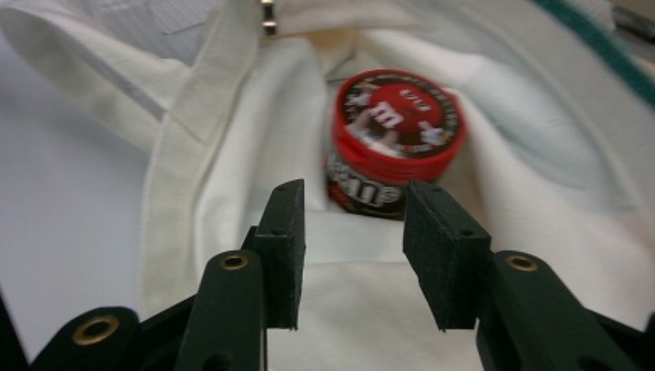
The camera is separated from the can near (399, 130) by 15.2 cm.
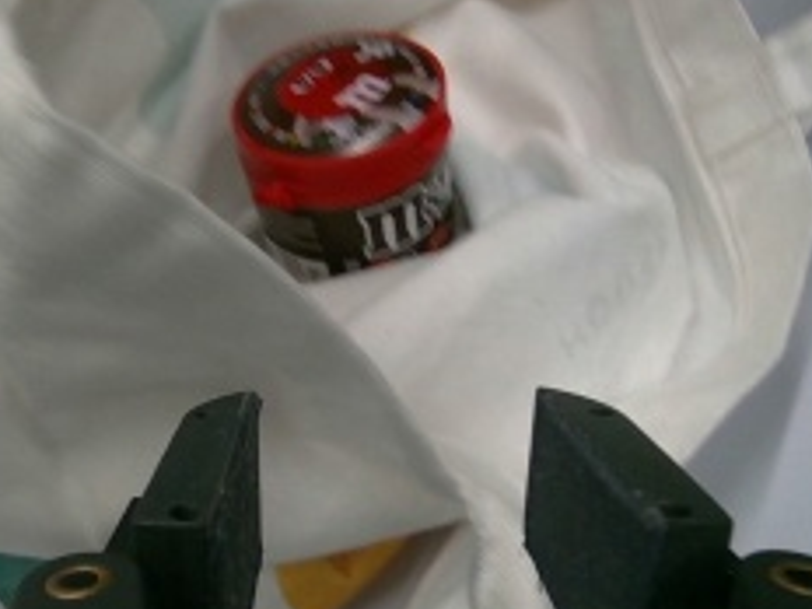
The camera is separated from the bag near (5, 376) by 15.1 cm.
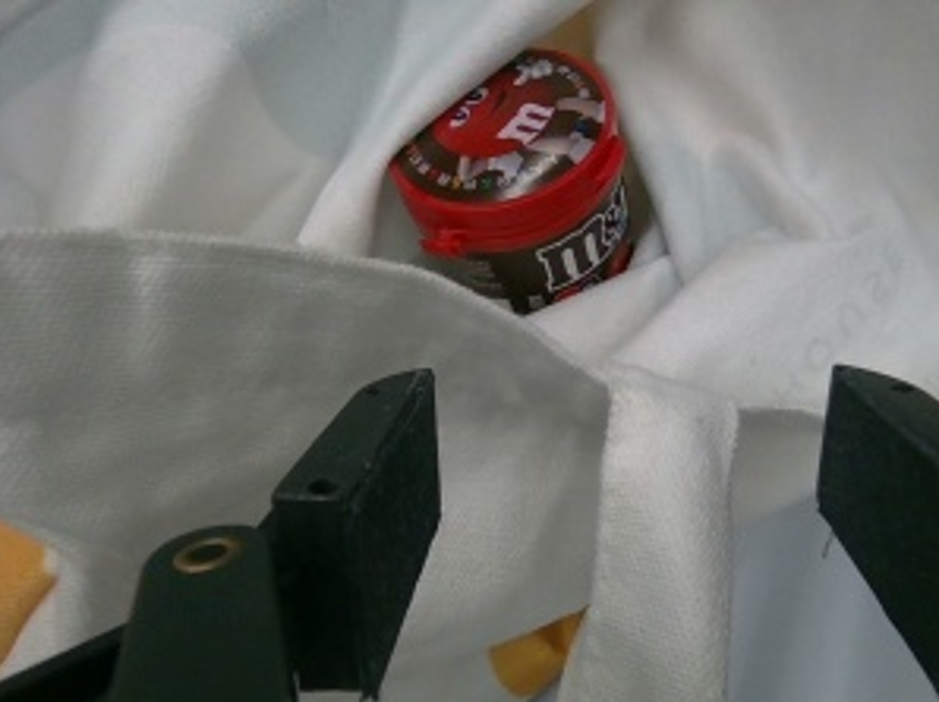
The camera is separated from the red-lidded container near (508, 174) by 17.5 cm.
